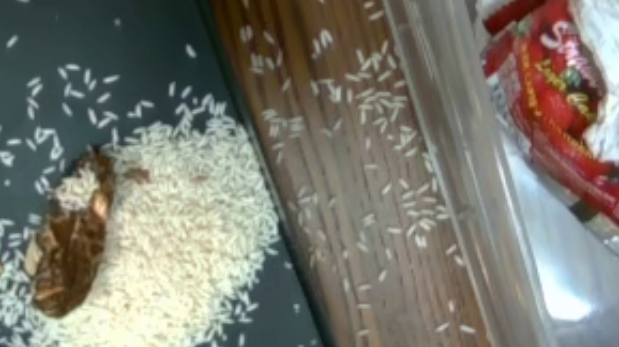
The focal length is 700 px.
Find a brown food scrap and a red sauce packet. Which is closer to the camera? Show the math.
Brown food scrap: pixel (73, 228), depth ≈ 29.6 cm
Red sauce packet: pixel (540, 69), depth ≈ 26.3 cm
Depths: 26.3 < 29.6
Answer: red sauce packet
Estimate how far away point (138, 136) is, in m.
0.31
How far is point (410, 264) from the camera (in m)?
0.31
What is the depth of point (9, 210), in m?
0.32
